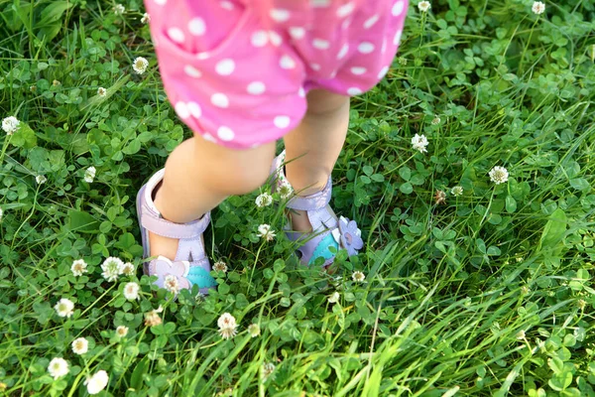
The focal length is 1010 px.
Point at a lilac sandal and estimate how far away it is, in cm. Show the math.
Location: (186, 246)
Endpoints: (144, 185), (201, 293)
Size in the image = √((201 − 144)² + (293 − 185)²) = 122 px
Real size ≈ 11.5 cm
Distance = focal length × real size ÷ size in the image = 1010 × 11.5 ÷ 122 = 95.2 cm
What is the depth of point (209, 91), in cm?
73.2
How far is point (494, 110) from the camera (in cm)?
115.1
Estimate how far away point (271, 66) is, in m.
0.72
